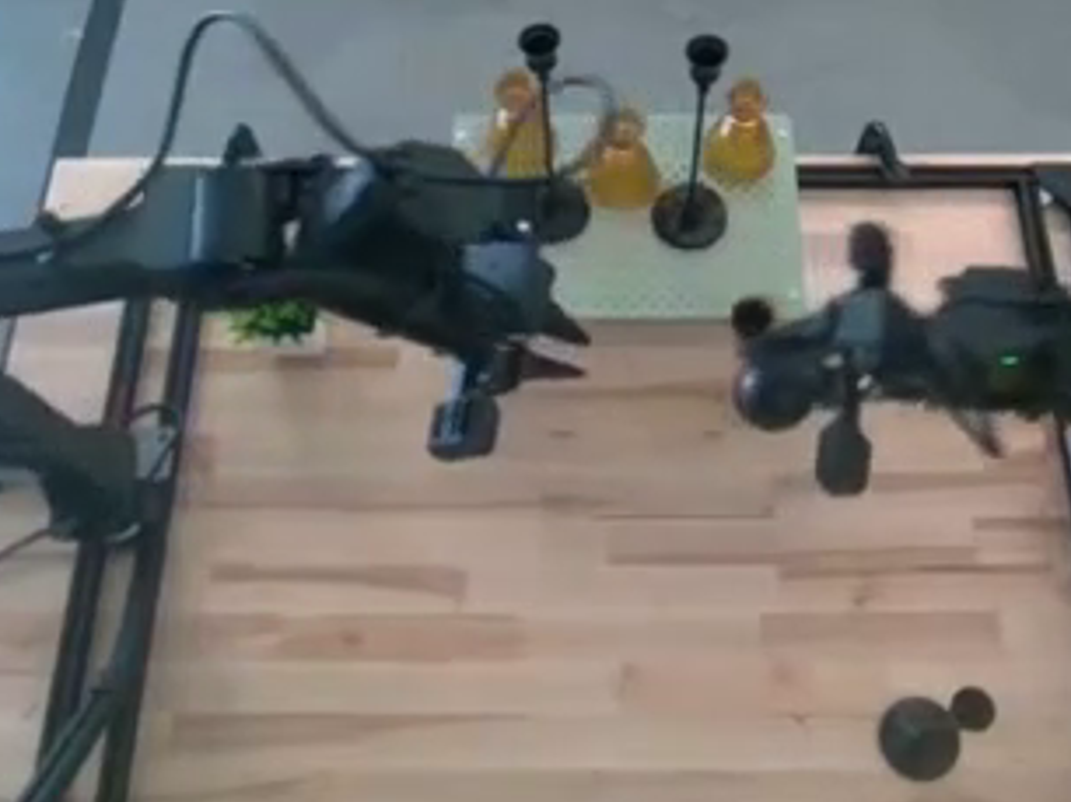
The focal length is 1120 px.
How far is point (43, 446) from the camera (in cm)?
82.4
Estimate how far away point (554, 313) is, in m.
0.746
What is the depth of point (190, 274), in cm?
59.9
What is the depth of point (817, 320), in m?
0.791
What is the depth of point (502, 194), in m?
0.723
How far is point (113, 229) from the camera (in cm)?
61.8
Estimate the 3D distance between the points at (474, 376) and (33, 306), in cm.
25.8
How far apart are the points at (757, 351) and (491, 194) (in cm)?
22.8
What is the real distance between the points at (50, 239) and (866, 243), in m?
0.524
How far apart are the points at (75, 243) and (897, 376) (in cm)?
49.4
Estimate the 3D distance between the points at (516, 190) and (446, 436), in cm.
16.6
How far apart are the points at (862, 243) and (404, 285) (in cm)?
33.1
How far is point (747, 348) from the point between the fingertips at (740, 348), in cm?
1.0
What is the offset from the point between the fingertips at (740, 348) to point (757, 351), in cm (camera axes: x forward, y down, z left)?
-1.5, 0.2, -1.1
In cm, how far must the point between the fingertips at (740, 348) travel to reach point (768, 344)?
2.2
